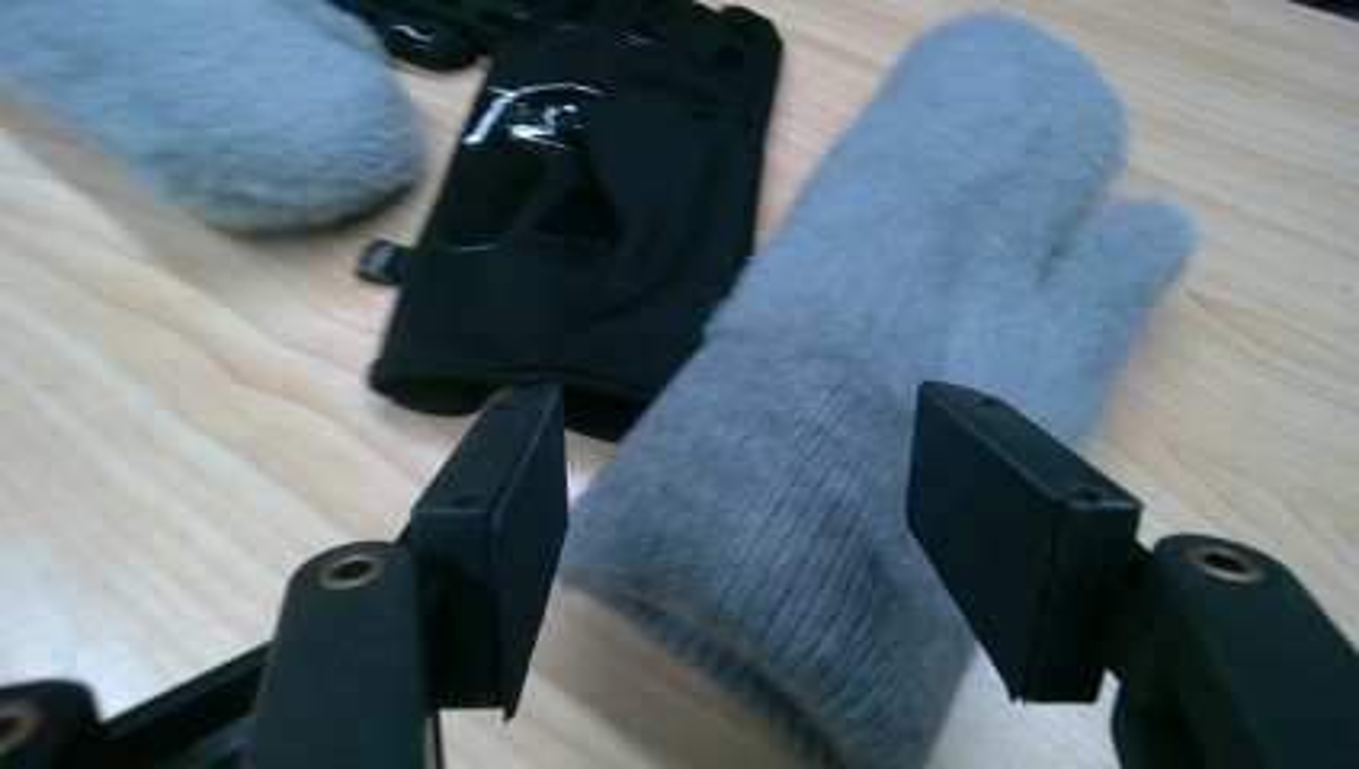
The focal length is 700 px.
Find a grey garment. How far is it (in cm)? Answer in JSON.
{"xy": [950, 270], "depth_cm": 17.6}
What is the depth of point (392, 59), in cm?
25.9
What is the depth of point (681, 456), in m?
0.125
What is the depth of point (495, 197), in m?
0.207
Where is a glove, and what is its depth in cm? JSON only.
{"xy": [568, 267], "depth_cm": 18.8}
